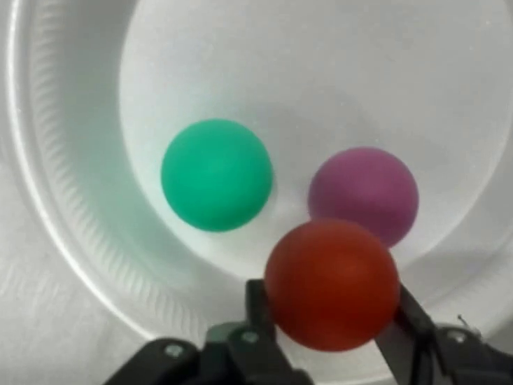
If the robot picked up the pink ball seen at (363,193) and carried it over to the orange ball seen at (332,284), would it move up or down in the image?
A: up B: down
B: down

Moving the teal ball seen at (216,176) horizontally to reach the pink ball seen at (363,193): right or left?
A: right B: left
A: right

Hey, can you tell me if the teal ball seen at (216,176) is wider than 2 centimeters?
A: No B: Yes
B: Yes

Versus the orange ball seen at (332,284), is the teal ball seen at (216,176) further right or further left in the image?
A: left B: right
A: left

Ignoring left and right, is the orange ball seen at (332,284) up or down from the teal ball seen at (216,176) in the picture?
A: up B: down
B: down

